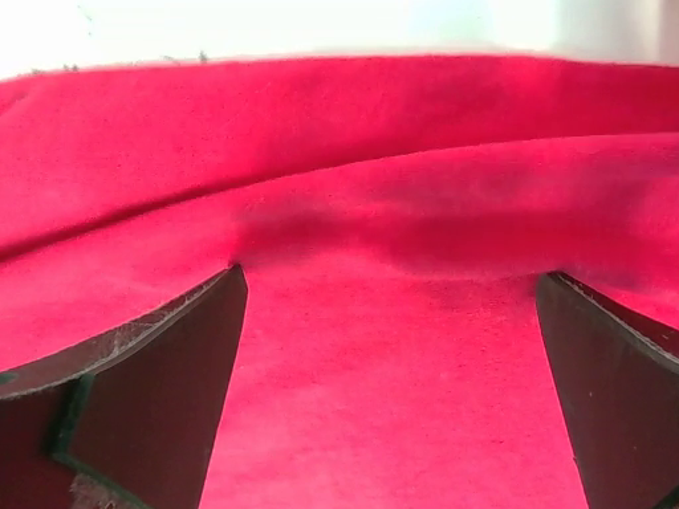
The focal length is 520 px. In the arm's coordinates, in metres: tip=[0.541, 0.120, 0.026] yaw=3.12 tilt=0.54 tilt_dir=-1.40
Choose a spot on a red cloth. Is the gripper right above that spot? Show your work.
Red cloth: pixel (393, 199)
Spot straight below the gripper: (389, 278)
Gap right in the picture ≈ 0.001 m
Gap up in the picture ≈ 0.024 m
Picture right, in the arm's axes = (cos(yaw), sin(yaw)) = (cos(3.12), sin(3.12)) = (-1.000, 0.022)
Picture up, in the arm's axes = (-sin(yaw), cos(yaw)) = (-0.022, -1.000)
Move = gap right × picture right + gap up × picture up = 0.001 × (-1.000, 0.022) + 0.024 × (-0.022, -1.000) = (-0.002, -0.024) m
Target = tip + move = (0.541, 0.120) + (-0.002, -0.024) = (0.539, 0.096) m
Distance to move = √((-0.002)² + (-0.024)²) = 0.024 m
Lined up (within 0.02 m)? 0.024 ≥ 0.02, so no
